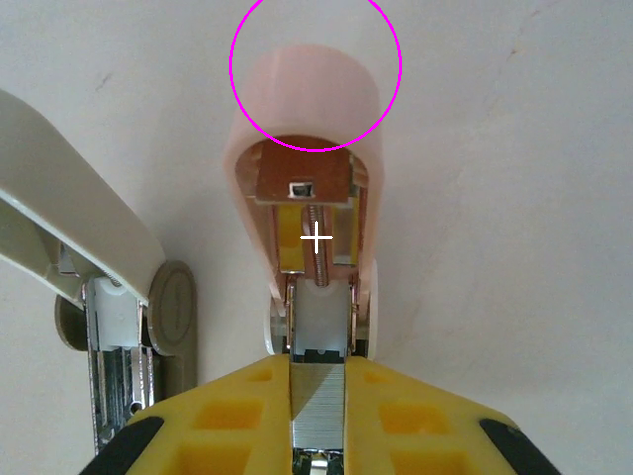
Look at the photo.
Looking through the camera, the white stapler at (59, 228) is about 0.065 metres away.
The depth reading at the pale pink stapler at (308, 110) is 0.047 metres.
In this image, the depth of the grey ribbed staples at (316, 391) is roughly 0.094 metres.
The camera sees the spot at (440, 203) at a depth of 0.113 metres.
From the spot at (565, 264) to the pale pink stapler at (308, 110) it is 0.098 metres.
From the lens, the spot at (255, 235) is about 0.065 metres away.
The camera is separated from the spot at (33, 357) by 0.125 metres.
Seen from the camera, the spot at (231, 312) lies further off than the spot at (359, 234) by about 0.047 metres.
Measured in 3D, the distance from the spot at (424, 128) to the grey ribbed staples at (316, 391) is 0.078 metres.
